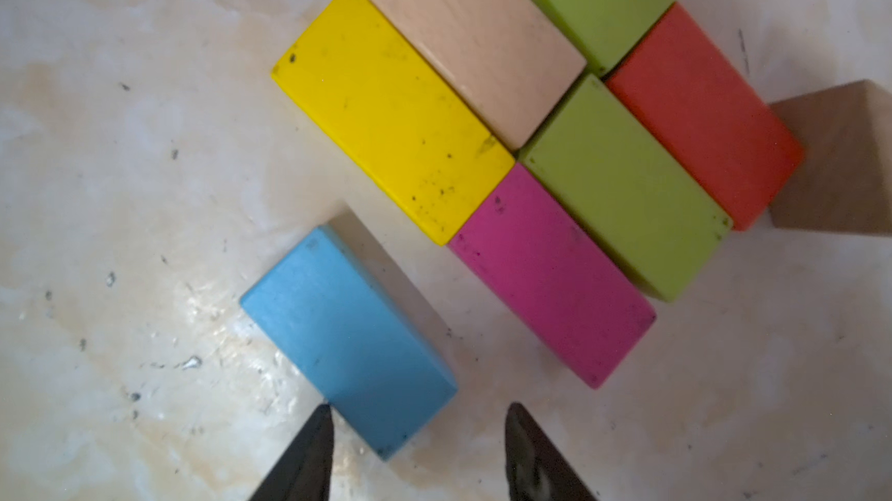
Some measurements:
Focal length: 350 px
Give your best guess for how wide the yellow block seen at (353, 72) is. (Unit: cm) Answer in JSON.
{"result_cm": 3.0}

